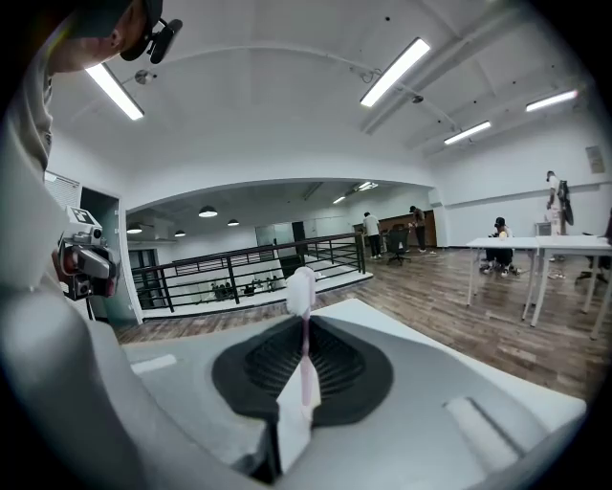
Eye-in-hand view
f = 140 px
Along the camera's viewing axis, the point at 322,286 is 2.74 m out.
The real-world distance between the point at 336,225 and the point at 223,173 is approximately 4.53 m.
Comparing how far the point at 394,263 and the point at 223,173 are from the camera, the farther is the point at 394,263.
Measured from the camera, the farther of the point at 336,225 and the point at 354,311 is the point at 336,225.
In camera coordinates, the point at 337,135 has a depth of 2.61 m.
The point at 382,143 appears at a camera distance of 2.97 m.
